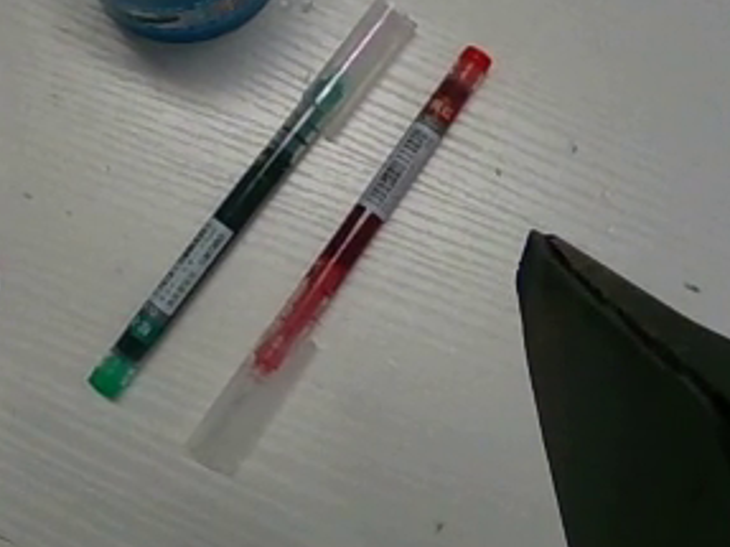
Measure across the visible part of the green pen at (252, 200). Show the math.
Physical size ≈ 14.4 cm
Endpoints: (100, 396), (399, 12)
Size in the image = √((399 - 100)² + (396 - 12)²) = 487 px
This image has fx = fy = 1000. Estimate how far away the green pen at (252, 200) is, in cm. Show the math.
Depth = focal length · physical size / size in the image = 1000 · 14.4 / 487 = 29.6 cm
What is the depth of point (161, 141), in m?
0.30
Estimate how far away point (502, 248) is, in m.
0.29
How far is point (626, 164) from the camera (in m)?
0.29
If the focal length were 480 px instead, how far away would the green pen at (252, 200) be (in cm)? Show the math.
Depth = focal length · physical size / size in the image = 480 · 14.4 / 487 = 14.2 cm
